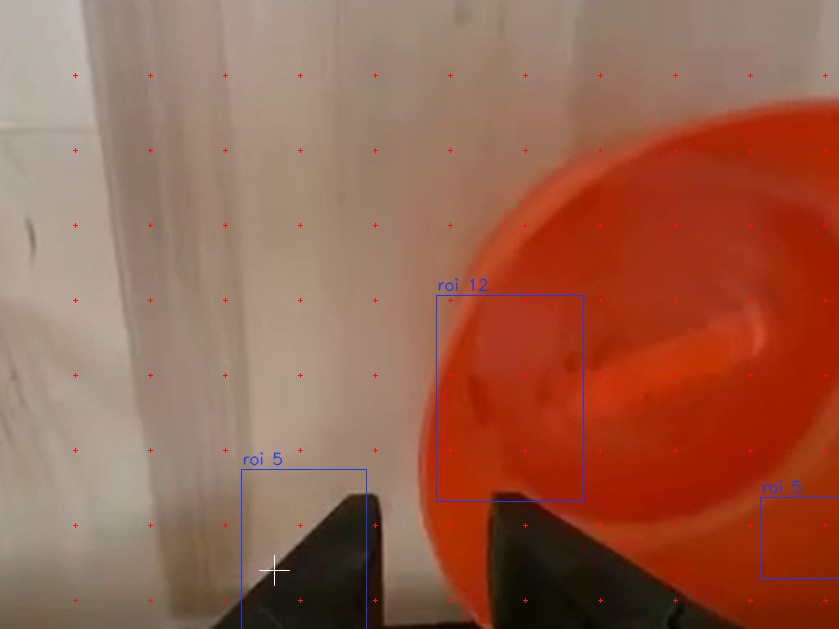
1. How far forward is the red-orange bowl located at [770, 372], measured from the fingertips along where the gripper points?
3.6 inches.
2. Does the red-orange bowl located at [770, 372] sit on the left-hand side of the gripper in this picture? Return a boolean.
false
